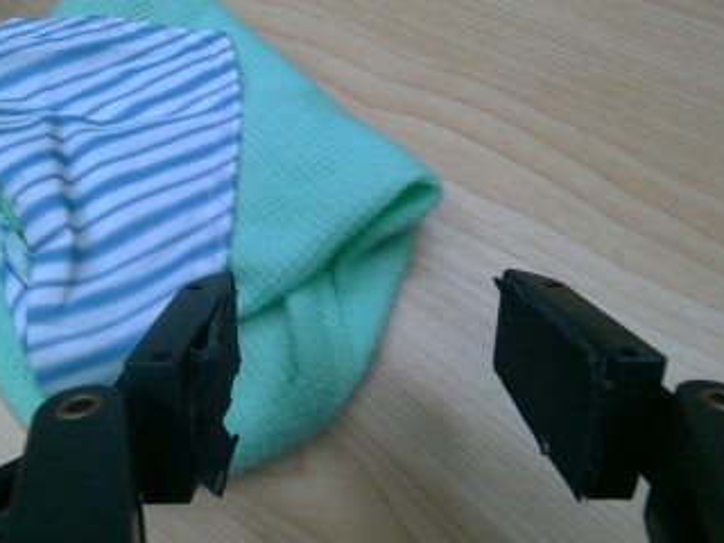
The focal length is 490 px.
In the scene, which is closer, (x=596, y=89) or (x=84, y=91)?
(x=84, y=91)

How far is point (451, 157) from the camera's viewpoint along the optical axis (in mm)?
167

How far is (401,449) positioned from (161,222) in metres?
0.090

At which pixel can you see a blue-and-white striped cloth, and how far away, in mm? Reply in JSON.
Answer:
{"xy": [93, 159], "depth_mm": 141}

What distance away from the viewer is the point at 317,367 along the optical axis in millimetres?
126

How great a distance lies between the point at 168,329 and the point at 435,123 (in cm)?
12.9

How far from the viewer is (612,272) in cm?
14.9

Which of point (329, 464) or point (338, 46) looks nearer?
point (329, 464)

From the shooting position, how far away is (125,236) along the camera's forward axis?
0.432 ft

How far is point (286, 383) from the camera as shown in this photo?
12.7 centimetres

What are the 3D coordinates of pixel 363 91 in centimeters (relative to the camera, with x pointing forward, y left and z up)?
(18.1, 0.0, 6.6)

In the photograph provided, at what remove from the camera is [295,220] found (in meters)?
0.136

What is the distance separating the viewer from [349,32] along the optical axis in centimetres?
19.4

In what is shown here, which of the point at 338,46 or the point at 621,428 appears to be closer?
the point at 621,428

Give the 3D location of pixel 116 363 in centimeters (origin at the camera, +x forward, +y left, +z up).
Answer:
(11.6, 6.1, -2.3)

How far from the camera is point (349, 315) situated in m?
0.136

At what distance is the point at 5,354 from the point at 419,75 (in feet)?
0.539

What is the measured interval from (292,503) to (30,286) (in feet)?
0.287
